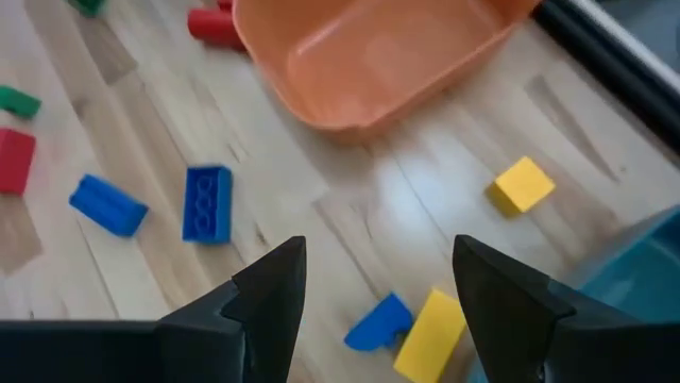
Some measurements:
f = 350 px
Q: Before I do anything, I need to know how wide the blue block at pixel 102,202 is. (in centimetres)
A: 3.3 centimeters
Q: Before I do anything, I need to know how wide the yellow cube at pixel 523,185 is. (in centimetres)
A: 3.0 centimeters
Q: Give me a length estimate for the yellow cube at pixel 523,185. (in centimetres)
A: 4.2 centimeters
Q: Kindly provide the distance between the blue block at pixel 102,202 and the red cylinder at pixel 208,21. (in centimetres)
A: 19.3 centimeters
Q: Next: overall length of the blue block at pixel 102,202. (in centimetres)
A: 6.6 centimeters
Q: Tell me the distance from the camera to the red cylinder at pixel 208,21. (in centimetres)
A: 32.1 centimeters
